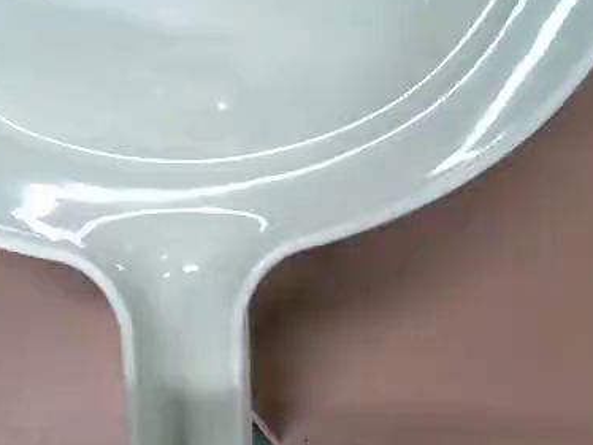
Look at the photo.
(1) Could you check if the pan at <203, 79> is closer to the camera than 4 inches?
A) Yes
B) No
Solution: B
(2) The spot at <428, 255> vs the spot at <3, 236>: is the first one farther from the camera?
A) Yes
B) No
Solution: A
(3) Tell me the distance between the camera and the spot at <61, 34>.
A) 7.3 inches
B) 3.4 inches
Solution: A
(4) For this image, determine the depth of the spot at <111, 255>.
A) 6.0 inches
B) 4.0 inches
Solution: A
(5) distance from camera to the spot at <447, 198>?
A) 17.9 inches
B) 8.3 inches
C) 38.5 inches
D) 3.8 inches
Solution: B
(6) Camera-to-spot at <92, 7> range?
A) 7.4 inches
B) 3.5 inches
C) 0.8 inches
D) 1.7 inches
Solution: A
